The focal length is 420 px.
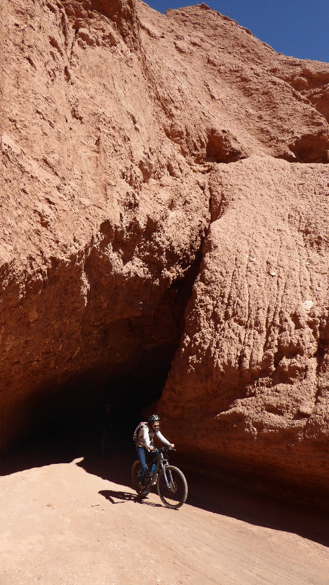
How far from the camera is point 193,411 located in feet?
18.4

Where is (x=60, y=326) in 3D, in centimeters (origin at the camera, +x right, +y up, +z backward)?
(-144, -47, -581)

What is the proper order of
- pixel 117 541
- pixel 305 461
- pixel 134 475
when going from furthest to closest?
1. pixel 134 475
2. pixel 305 461
3. pixel 117 541

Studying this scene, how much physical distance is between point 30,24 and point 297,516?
7.27 meters

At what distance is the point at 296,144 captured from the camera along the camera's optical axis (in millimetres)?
8195

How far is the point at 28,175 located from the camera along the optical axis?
514 cm

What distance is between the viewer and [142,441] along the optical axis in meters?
5.37

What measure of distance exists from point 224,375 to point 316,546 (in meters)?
2.02

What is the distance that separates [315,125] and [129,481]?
733cm

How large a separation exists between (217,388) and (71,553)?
100 inches

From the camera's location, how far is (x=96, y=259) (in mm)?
5848

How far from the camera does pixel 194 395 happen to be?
5586 mm

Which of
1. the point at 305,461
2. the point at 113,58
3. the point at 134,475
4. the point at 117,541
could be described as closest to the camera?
the point at 117,541

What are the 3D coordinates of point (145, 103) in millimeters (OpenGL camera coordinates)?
(-331, 3313, -7375)

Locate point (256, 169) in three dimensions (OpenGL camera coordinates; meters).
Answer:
(1.63, 2.18, -7.48)

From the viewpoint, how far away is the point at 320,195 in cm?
662

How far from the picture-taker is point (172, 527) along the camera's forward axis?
170 inches

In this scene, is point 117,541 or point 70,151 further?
point 70,151

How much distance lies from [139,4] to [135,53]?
314 centimetres

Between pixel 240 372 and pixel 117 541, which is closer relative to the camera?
pixel 117 541

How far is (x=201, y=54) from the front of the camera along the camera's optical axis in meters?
9.60

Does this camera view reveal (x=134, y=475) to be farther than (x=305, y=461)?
Yes

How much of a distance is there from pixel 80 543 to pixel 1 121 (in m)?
4.72
